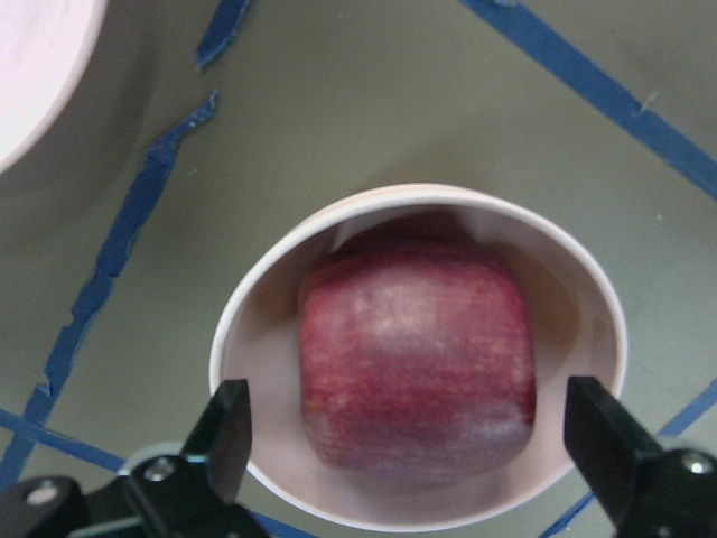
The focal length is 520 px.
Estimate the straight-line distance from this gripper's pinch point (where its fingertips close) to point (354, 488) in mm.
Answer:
46

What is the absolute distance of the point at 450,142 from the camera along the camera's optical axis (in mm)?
176

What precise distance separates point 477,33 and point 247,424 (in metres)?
0.134

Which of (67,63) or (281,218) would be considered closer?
(67,63)

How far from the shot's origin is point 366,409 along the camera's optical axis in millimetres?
133

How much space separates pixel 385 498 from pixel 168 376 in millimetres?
100

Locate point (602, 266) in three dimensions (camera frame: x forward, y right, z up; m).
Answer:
(0.197, 0.088, 0.000)

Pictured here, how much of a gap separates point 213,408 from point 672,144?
0.168m

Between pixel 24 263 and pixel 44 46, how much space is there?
0.081 m

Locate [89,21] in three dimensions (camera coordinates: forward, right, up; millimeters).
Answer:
(132, -71, 62)

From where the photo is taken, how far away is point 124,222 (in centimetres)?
18.5

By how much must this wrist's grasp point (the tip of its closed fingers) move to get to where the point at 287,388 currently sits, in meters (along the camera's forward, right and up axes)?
(0.017, -0.038, -0.002)

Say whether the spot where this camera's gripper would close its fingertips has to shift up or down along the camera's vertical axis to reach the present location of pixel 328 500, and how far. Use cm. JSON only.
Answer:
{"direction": "down", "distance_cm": 3.9}

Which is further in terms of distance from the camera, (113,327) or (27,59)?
(113,327)

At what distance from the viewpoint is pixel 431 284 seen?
0.137 meters

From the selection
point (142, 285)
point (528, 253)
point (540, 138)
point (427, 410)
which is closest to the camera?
point (427, 410)

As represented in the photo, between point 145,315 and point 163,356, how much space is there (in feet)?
0.065

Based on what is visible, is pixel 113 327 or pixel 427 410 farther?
pixel 113 327

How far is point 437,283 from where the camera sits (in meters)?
0.137

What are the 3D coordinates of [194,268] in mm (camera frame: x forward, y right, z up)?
(194, -64, -1)

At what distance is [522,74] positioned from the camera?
0.167 m

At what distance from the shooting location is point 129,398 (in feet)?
0.718

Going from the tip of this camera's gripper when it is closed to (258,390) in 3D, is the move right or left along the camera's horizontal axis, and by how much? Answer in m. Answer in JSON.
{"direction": "left", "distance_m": 0.046}

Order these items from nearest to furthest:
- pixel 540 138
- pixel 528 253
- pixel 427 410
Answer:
pixel 427 410 → pixel 528 253 → pixel 540 138

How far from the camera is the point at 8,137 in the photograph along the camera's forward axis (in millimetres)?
150

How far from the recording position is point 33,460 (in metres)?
0.231

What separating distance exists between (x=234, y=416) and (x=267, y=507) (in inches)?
5.68
